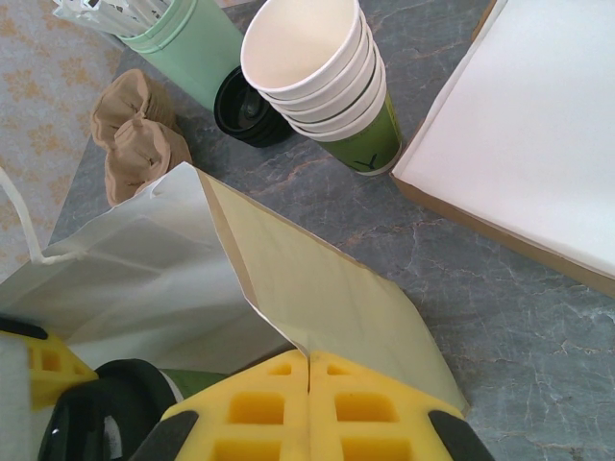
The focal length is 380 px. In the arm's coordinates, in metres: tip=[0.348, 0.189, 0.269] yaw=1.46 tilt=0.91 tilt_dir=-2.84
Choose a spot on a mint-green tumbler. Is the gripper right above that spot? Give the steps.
Mint-green tumbler: pixel (193, 45)
Spot straight below the gripper: (455, 366)
Error right in the image ≈ -0.211 m
Error up in the image ≈ 0.326 m
Image right, in the arm's axes = (cos(yaw), sin(yaw)) = (cos(1.46), sin(1.46)) = (0.111, 0.994)
Image up, in the arm's axes = (-sin(yaw), cos(yaw)) = (-0.994, 0.111)
Move = error right × image right + error up × image up = -0.211 × (0.111, 0.994) + 0.326 × (-0.994, 0.111) = (-0.347, -0.174) m
New position = tip + move = (0.348, 0.189) + (-0.347, -0.174) = (0.001, 0.015) m
Distance to move = √((-0.347)² + (-0.174)²) = 0.388 m
Lined up (within 0.02 m)? 0.388 ≥ 0.02, so no
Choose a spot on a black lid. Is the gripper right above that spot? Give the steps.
Black lid: pixel (244, 115)
Spot straight below the gripper: (455, 366)
Error right in the image ≈ -0.195 m
Error up in the image ≈ 0.278 m
Image right, in the arm's axes = (cos(yaw), sin(yaw)) = (cos(1.46), sin(1.46)) = (0.111, 0.994)
Image up, in the arm's axes = (-sin(yaw), cos(yaw)) = (-0.994, 0.111)
Move = error right × image right + error up × image up = -0.195 × (0.111, 0.994) + 0.278 × (-0.994, 0.111) = (-0.298, -0.163) m
New position = tip + move = (0.348, 0.189) + (-0.298, -0.163) = (0.050, 0.026) m
Distance to move = √((-0.298)² + (-0.163)²) = 0.340 m
Lined up (within 0.02 m)? 0.340 ≥ 0.02, so no
